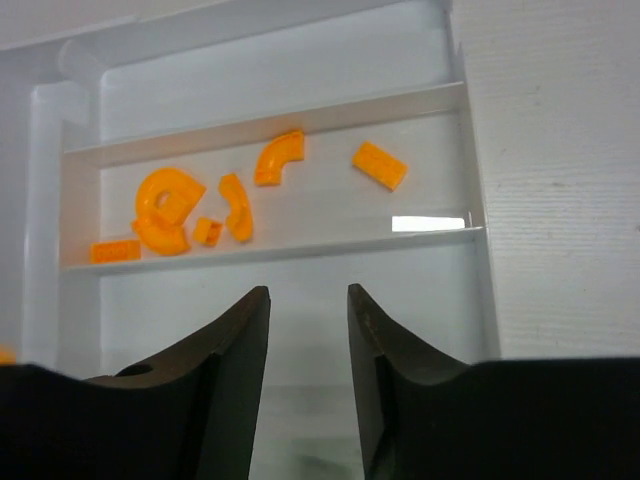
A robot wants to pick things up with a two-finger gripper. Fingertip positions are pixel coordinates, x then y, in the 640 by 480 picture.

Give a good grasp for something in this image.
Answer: [[362, 192], [399, 142]]

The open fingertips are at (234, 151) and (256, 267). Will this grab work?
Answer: No

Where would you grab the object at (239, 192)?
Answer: [[218, 203], [264, 210]]

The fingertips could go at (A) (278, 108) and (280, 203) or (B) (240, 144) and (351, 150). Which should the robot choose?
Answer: A

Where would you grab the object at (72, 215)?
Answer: [[272, 97], [275, 217]]

